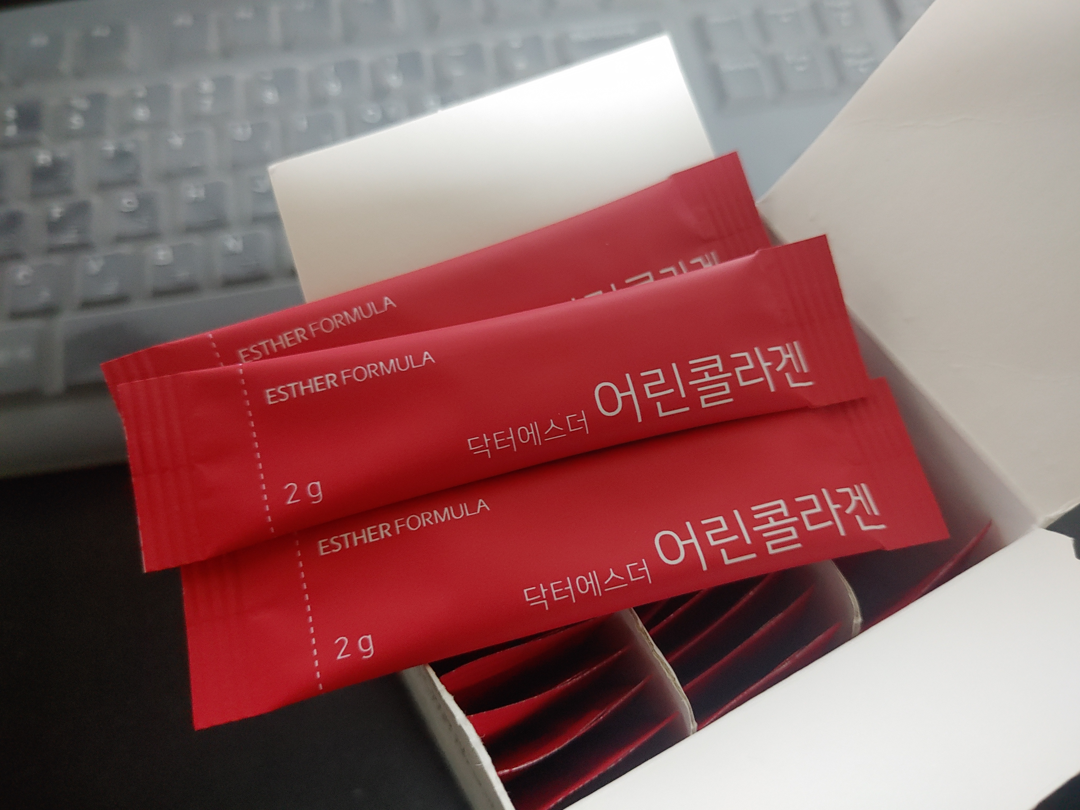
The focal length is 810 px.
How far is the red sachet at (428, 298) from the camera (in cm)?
12.6
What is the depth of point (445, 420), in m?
0.11
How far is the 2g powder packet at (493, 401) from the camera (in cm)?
11.4
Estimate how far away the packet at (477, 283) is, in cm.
12.6
